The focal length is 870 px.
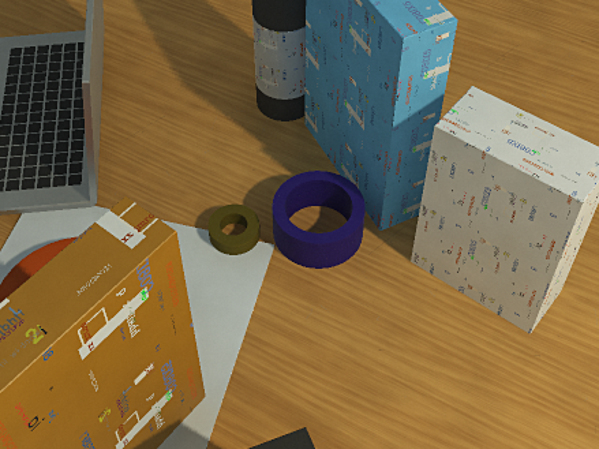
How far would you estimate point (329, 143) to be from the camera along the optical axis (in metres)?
1.062

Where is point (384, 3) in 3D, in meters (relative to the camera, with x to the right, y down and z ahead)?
(0.080, -0.208, 0.815)

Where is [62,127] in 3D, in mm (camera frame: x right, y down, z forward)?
(-305, -124, 1094)

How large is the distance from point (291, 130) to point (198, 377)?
39.0 centimetres

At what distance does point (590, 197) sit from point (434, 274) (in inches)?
9.40

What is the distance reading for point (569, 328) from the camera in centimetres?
94.2

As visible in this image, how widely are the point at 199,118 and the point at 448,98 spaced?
0.327 metres

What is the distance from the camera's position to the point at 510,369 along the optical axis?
2.992 ft

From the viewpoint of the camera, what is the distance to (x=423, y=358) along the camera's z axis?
918mm

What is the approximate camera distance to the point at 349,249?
97.7 centimetres

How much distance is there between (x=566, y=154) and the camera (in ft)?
2.599

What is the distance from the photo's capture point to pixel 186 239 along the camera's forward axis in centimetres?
100.4

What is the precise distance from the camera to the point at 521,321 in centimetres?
93.0

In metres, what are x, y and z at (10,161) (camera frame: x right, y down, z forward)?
(-0.360, -0.078, 1.059)

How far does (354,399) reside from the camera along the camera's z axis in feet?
2.919
